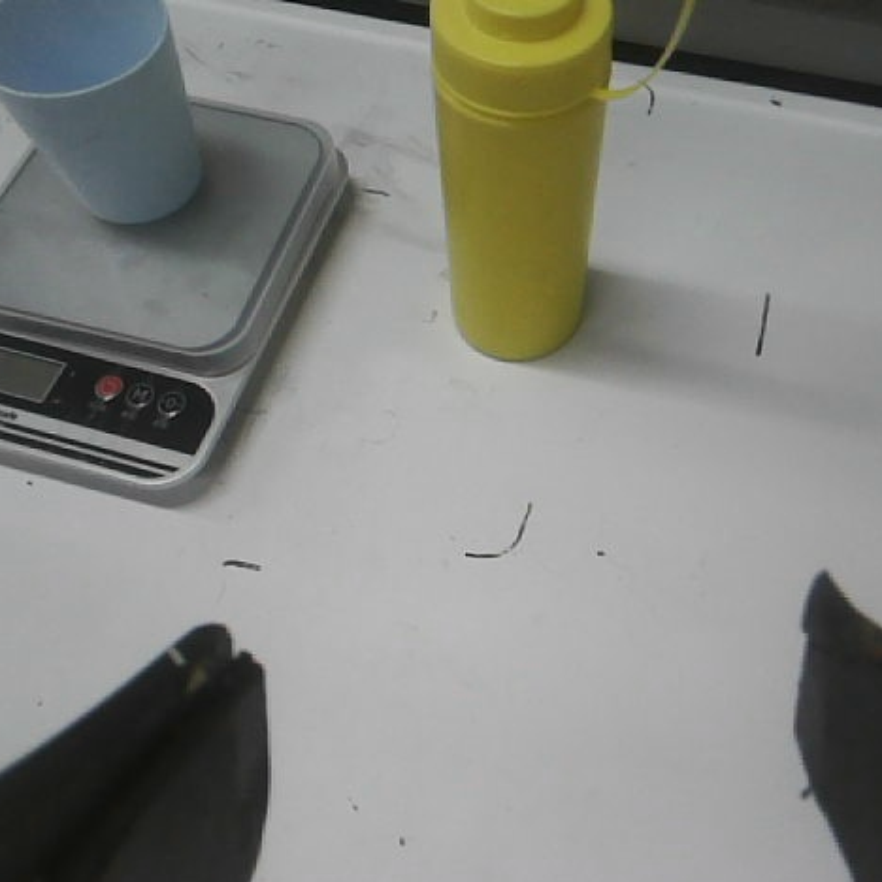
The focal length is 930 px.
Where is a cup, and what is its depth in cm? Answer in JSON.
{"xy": [83, 70], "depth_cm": 39.8}
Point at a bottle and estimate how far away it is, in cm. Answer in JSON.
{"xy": [519, 65], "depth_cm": 29.3}
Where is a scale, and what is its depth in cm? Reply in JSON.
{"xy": [91, 349], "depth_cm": 41.1}
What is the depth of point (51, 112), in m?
0.351
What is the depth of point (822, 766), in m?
0.107
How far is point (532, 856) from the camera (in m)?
0.330
